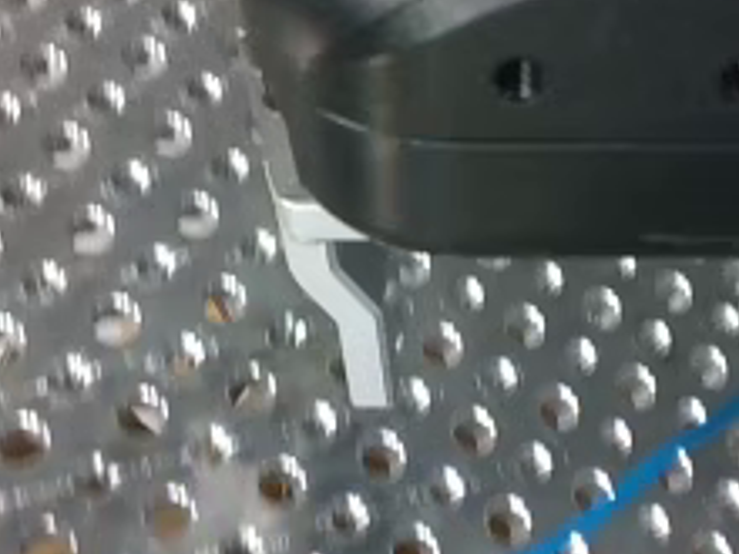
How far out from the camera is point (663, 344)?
0.738 ft

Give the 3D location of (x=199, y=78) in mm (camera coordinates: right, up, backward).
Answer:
(-36, 43, -230)

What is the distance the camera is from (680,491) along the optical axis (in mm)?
208

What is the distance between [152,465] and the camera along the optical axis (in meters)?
0.189

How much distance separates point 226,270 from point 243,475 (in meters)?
0.043

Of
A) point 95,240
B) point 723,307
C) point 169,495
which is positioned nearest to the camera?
point 169,495

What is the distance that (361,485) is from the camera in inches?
7.67

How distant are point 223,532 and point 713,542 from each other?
0.326 feet

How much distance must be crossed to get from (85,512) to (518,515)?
0.261ft

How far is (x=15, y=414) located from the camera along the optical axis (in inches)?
7.42

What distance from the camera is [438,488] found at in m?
0.198

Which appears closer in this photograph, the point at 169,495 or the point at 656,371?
the point at 169,495

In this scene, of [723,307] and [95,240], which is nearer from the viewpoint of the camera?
[95,240]

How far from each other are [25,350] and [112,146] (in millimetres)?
47

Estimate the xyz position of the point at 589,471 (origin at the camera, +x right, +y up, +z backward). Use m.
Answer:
(0.045, -0.040, -0.205)

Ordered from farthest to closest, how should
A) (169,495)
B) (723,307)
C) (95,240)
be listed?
1. (723,307)
2. (95,240)
3. (169,495)

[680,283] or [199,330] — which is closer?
[199,330]

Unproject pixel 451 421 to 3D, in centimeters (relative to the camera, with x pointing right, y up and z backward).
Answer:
(1.6, -2.9, -20.5)

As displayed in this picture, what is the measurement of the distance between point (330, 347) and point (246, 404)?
0.021 meters

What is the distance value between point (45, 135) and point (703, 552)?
0.158 m

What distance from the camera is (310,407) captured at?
20.0 centimetres

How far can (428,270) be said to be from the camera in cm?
22.0

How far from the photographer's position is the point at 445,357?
0.214 meters
